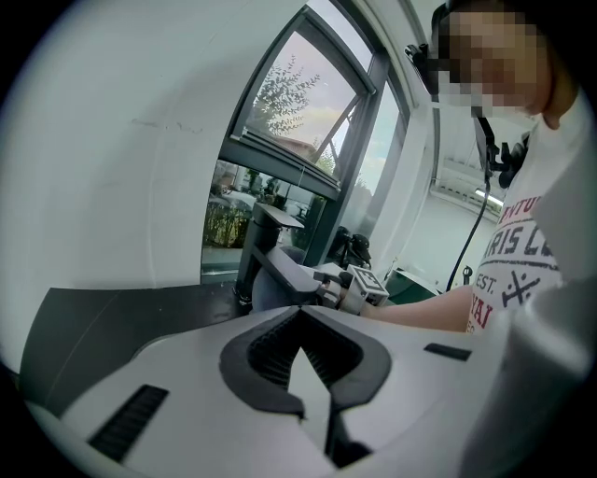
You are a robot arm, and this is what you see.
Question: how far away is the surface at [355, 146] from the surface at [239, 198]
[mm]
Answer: My estimate is 808 mm.

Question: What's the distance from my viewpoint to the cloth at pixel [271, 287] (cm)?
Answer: Around 17.7 cm.

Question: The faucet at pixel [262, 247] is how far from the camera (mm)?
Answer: About 210 mm.

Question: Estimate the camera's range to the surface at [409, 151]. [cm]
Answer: Roughly 120.8 cm.

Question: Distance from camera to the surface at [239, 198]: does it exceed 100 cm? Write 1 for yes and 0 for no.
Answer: 0

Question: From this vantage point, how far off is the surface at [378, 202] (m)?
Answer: 1.461 m.

